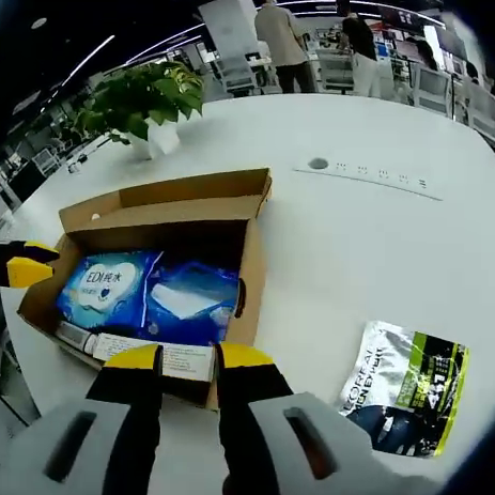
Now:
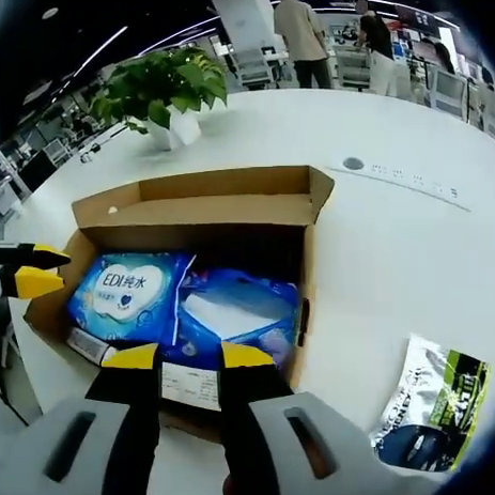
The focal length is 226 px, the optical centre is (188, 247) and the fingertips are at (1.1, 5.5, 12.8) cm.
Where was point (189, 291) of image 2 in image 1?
[155, 281]
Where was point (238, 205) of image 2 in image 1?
[202, 206]
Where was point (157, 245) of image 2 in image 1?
[132, 245]
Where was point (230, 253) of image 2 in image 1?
[193, 248]
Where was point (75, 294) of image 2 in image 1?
[62, 292]
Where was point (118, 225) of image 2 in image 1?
[99, 228]
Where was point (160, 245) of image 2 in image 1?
[135, 244]
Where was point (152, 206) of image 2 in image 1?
[130, 212]
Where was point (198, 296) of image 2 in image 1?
[163, 285]
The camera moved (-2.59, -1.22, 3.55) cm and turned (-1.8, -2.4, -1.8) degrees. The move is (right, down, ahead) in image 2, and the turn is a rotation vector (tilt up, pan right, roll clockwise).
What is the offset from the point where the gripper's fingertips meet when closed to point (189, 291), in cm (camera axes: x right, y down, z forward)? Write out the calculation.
In image 1: (155, 281)
Lens distortion: small
Without the rotation = (155, 281) rotated by (1.8, 2.4, 1.8) degrees = (164, 273)
Shift in x = 164 - 189 = -25 px
Pixels from centre = 164 - 188 = -24 px
Depth = (focal length × move right - pixels from centre × move ahead) / shift = (226 × (-2.59) - (-24) × 3.55) / (-25) = (-585.34 - (-85.2)) / (-25) = -500.14 / (-25) = 20.0 cm
Right of the camera = (x - centre x) × depth / focal length = (189 - 188) × 20.0 / 226 = 0.1 cm
Down from the camera = (y - centre y) × depth / focal length = (291 - 247) × 20.0 / 226 = 3.9 cm
From the fingertips = (right, down, depth) - fingertips = (0.1, 3.9, 20.0) - (1.1, 5.5, 12.8) = (-1.0, -1.6, 7.2) cm
Between the fingers? no
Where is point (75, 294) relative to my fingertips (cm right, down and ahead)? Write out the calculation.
In image 1: (62, 292)
Lens distortion: large, but it has little effect on this depth
Without the rotation = (62, 292) rotated by (1.8, 2.4, 1.8) degrees = (74, 280)
Shift in y = 280 - 294 = -14 px
Pixels from centre = 280 - 247 = 33 px
Depth = (focal length × move down - pixels from centre × move ahead) / shift = (226 × (-1.22) - 33 × 3.55) / (-14) = (-275.72 - 117.15) / (-14) = -392.87 / (-14) = 28.1 cm
Right of the camera ≈ -15.6 cm
Down from the camera ≈ 6.5 cm
From the fingertips = (right, down, depth) - fingertips = (-15.6, 6.5, 28.1) - (1.1, 5.5, 12.8) = (-16.7, 1.0, 15.3) cm
Between the fingers? no
